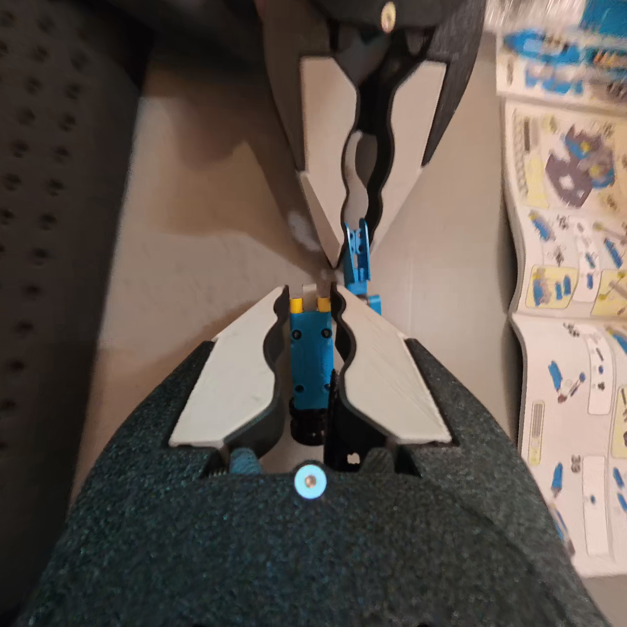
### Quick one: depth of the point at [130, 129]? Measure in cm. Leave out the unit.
18.4

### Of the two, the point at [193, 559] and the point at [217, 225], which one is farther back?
point at [217, 225]

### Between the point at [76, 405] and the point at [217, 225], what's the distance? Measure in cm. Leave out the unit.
14.5

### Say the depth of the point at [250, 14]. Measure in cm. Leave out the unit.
16.7

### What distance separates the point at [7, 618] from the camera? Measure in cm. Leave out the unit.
13.8

